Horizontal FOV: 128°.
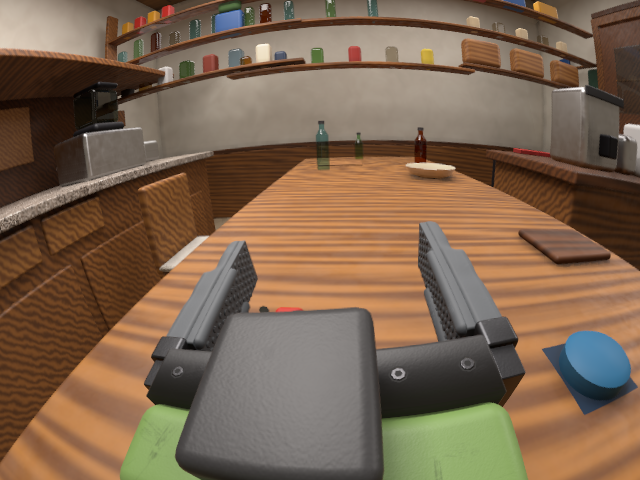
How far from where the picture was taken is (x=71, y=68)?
1.08 m

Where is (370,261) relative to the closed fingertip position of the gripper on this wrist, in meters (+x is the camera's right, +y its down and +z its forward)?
(0.084, 0.032, 0.355)

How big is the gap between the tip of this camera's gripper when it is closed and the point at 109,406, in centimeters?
28.9

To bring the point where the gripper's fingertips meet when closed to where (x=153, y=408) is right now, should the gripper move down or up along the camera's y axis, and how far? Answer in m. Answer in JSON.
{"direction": "down", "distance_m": 0.038}

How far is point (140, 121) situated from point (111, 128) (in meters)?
1.93

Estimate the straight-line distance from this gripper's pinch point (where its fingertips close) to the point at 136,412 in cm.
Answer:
25.9

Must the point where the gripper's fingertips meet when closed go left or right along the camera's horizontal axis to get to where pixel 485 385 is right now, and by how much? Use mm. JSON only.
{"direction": "right", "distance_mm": 31}

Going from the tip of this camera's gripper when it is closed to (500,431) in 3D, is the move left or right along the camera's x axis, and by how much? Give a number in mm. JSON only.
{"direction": "right", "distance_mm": 30}

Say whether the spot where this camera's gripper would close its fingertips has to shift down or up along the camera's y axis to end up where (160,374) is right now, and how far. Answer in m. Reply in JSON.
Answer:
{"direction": "down", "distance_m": 0.033}

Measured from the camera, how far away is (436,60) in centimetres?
282.0

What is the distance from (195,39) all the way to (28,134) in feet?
5.16

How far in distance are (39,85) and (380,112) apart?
11.166 ft

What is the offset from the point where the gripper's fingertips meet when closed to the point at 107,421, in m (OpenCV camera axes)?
(-0.221, 0.175, 0.032)

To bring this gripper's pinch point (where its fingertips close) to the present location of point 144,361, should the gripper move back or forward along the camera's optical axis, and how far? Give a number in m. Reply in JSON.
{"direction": "forward", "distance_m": 0.122}

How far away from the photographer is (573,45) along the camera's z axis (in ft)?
6.08

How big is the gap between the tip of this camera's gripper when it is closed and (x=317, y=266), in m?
0.35

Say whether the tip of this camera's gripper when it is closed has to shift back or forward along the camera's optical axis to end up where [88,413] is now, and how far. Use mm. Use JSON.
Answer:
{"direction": "forward", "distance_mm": 34}

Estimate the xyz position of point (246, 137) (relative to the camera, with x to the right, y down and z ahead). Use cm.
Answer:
(-92.9, -129.6, 337.9)

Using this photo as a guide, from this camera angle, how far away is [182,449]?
31mm

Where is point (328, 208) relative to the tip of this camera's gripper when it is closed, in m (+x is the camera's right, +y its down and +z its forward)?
(0.018, -0.102, 0.704)
